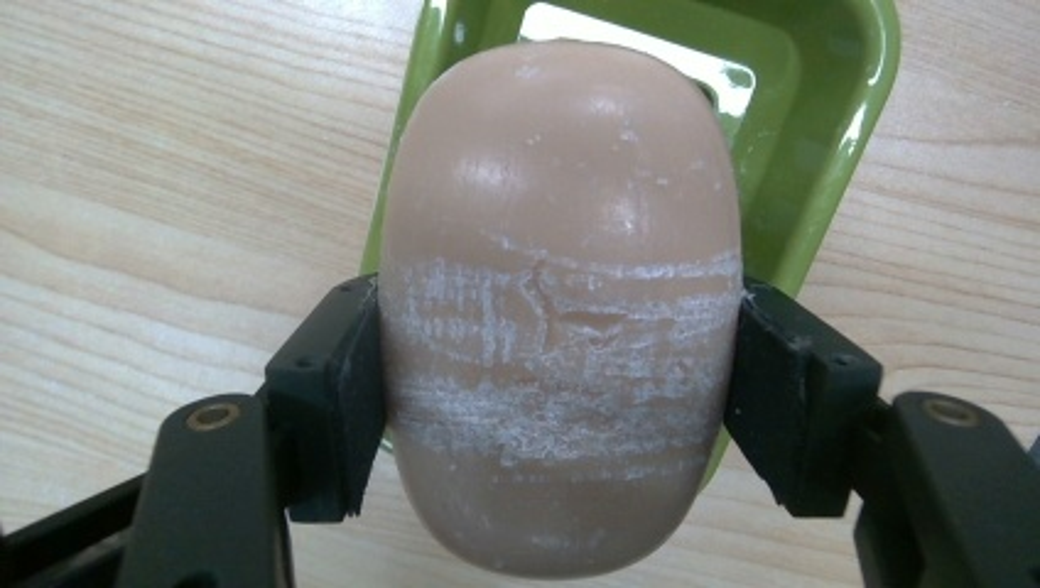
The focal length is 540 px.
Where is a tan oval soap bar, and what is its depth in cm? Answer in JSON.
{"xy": [560, 270], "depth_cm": 6.7}
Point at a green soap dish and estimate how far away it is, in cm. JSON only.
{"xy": [793, 60], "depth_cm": 12.7}
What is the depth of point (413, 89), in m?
0.106
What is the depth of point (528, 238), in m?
0.066
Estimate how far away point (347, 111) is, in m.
0.140
